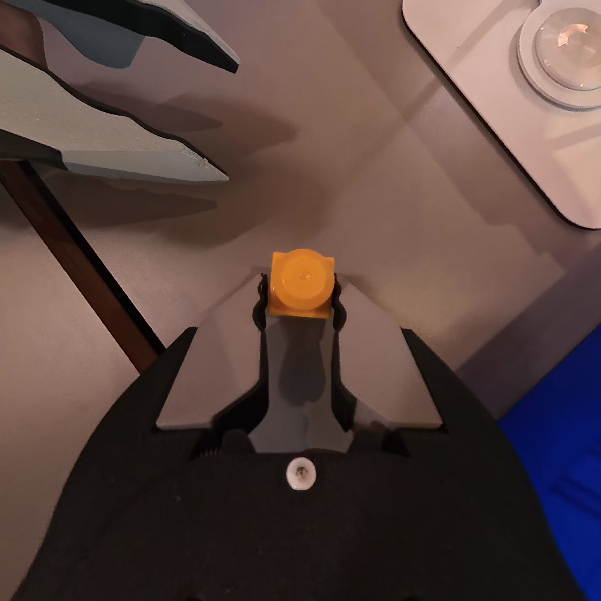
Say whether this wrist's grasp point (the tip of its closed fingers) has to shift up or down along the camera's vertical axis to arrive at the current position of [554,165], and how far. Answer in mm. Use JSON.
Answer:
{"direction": "up", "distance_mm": 81}

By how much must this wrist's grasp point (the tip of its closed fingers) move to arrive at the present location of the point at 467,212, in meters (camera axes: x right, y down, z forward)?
(0.116, -0.047, 0.022)

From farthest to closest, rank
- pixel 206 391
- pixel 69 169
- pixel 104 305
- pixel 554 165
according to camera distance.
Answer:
pixel 554 165 > pixel 104 305 > pixel 69 169 > pixel 206 391

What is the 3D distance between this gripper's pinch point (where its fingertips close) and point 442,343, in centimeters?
10.3

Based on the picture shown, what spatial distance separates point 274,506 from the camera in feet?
0.148

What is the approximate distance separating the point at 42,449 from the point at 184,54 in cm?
26.6

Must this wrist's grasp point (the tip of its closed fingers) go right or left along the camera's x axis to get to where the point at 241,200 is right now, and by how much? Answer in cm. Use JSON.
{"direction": "left", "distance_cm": 3.9}

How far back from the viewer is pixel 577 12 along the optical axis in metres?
0.181

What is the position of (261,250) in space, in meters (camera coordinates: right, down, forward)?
(-0.025, -0.033, 0.165)

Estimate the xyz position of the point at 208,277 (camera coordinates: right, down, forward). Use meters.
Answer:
(-0.059, -0.014, 0.161)

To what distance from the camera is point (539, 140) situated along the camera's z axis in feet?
0.588

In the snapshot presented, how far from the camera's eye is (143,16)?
103 mm

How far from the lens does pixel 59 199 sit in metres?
0.160

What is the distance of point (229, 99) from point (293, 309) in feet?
0.521

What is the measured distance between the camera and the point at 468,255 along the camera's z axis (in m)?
0.172

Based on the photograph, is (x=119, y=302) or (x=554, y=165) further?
(x=554, y=165)

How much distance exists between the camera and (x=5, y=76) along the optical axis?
81 millimetres

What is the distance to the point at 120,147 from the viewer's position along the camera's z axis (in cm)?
9.8

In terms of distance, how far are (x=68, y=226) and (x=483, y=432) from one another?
22.9 cm

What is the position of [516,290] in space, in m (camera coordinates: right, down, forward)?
(0.146, -0.006, 0.171)

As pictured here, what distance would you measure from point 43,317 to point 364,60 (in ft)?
0.899

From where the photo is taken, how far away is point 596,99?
179 millimetres

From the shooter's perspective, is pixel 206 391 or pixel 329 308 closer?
pixel 206 391

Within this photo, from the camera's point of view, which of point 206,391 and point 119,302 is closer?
point 206,391

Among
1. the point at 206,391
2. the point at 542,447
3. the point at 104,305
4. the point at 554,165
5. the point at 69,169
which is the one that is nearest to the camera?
the point at 206,391

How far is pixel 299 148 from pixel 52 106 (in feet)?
0.414

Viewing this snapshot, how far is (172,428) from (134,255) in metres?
0.136
